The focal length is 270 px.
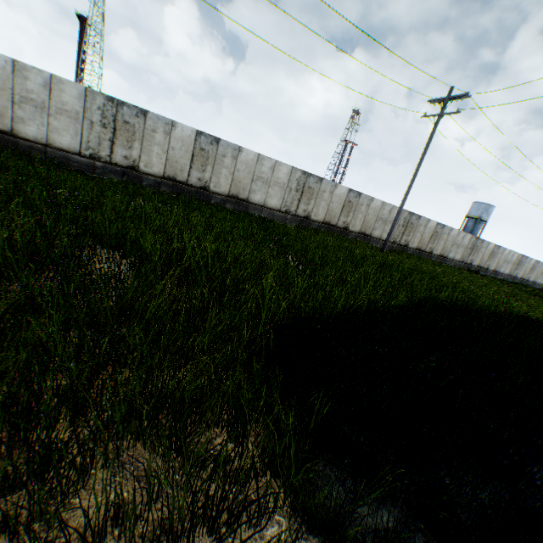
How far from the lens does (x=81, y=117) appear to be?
40.5 ft

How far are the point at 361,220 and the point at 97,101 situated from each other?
58.0 ft

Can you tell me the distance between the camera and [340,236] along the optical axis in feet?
63.2

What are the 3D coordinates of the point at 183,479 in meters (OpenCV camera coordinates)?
(-0.56, 1.33, 1.73)

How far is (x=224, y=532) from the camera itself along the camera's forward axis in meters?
1.43

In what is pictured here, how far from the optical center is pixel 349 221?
20.7m

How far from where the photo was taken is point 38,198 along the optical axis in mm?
5547

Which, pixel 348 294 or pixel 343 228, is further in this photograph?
pixel 343 228

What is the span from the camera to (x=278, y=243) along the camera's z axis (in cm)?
1005

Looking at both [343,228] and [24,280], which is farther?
[343,228]

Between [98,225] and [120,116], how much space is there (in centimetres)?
1043

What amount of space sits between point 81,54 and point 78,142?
74.5 meters

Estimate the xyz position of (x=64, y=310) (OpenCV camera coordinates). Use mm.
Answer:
(-2056, 383, 2691)

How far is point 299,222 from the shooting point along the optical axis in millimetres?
18969

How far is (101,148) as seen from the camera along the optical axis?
513 inches

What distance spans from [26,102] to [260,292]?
47.9 ft

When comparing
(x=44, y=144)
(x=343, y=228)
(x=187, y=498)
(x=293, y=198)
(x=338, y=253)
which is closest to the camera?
(x=187, y=498)

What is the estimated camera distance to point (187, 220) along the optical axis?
26.3 feet

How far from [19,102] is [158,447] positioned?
52.5 ft

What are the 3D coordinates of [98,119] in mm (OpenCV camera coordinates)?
(-8019, -7073, 12609)

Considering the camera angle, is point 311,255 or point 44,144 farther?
point 44,144

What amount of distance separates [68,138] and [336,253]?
1314 cm

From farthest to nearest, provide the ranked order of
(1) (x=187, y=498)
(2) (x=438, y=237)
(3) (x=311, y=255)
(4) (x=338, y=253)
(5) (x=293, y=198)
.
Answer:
(2) (x=438, y=237), (5) (x=293, y=198), (4) (x=338, y=253), (3) (x=311, y=255), (1) (x=187, y=498)
